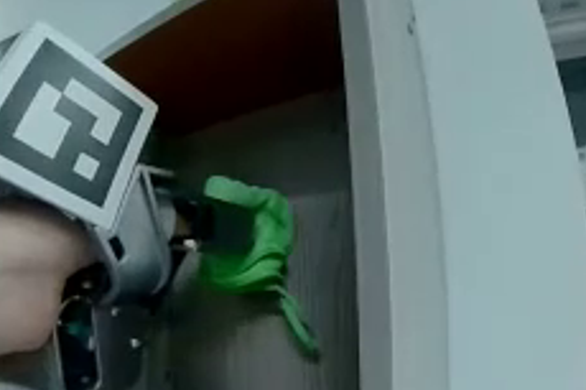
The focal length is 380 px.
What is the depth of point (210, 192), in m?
0.271
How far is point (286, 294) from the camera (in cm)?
29.8
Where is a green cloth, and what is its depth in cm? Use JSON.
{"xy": [263, 271], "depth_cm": 27.6}
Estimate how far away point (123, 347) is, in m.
0.178
